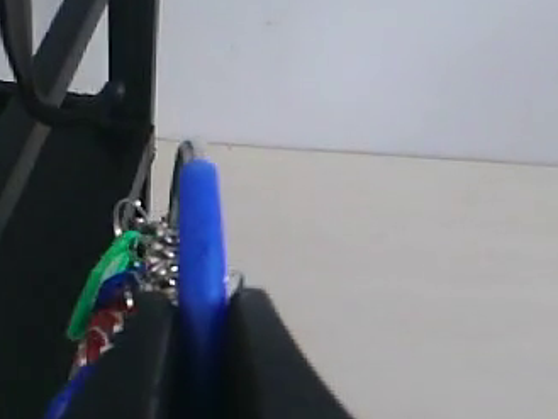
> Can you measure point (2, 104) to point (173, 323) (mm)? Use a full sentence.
The straight-line distance between point (2, 104) and point (173, 323) is 354 mm.
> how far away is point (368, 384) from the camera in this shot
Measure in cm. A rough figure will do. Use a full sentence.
Along the camera's viewing axis, point (368, 384) is 55 cm out.
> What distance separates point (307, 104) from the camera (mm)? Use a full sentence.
The camera sees point (307, 104) at a depth of 641 mm.
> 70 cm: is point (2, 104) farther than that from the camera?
no
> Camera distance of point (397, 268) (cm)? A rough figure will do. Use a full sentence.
The distance from the camera to point (397, 268) is 62 cm.
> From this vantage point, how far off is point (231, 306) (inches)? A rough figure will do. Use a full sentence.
The range from the camera to point (231, 306) is 4 in.
